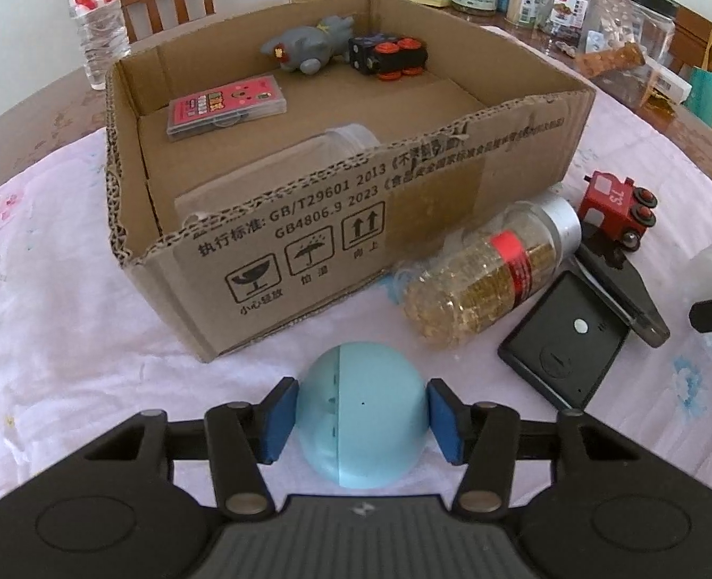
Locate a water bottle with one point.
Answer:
(97,10)

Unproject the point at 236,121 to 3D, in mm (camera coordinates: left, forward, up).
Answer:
(84, 253, 118)

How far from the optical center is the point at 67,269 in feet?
0.651

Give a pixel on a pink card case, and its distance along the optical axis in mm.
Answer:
[227,106], 251 mm

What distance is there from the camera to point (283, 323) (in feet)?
0.580

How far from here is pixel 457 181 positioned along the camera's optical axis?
16.8 cm

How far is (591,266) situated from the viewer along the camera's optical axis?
0.591 feet

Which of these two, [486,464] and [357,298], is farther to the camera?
[357,298]

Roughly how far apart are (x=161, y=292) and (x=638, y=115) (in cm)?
46.0

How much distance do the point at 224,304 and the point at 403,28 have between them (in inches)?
11.66

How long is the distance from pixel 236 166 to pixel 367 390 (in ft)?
0.537

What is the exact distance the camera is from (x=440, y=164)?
15.3 cm

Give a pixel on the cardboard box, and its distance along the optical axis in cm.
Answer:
(368, 233), 16.1 cm

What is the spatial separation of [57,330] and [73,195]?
12.3cm

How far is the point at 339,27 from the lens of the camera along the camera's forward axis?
0.281 m

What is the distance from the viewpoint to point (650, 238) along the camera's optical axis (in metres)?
0.215

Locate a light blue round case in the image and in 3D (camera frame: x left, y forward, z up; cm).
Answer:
[363, 414], at (-0.2, 12.9, -4.2)

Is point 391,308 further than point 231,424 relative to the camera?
Yes

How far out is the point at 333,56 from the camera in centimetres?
31.4

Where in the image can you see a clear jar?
(283,170)

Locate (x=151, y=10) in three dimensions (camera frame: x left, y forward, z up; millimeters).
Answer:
(585, 803, 790)

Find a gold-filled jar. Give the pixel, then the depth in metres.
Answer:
(491, 276), 0.150 metres

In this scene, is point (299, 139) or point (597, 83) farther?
point (597, 83)
